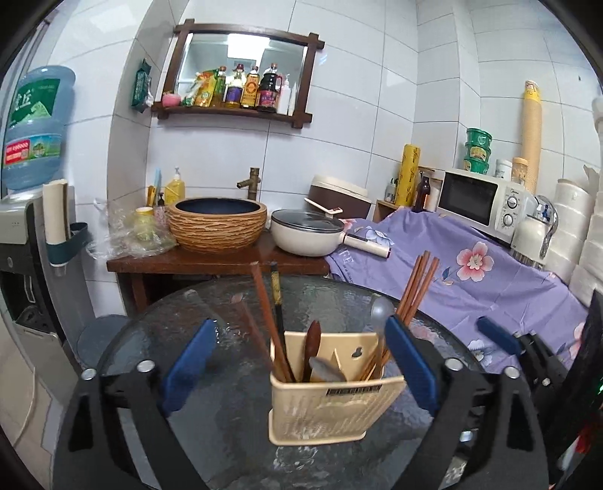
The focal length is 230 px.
Query: 2000 mm: is the point at (216, 181) farther than that from the camera?
Result: No
Query: How much is the distance from the point at (216, 181) to the point at (336, 422)? Reply in plain English.
Result: Estimated: 1058 mm.
Query: Estimate the true distance between the point at (297, 305) and the point at (132, 297). Reply in plain English.
Result: I get 678 mm.
Query: depth from camera for the point at (375, 65)
Reply in plain English.
Result: The camera is 960 mm from the point at (375, 65).
Query: Tell me how far it is between the point at (135, 379) and the point at (375, 65). Reply in plain English.
Result: Roughly 1542 mm.
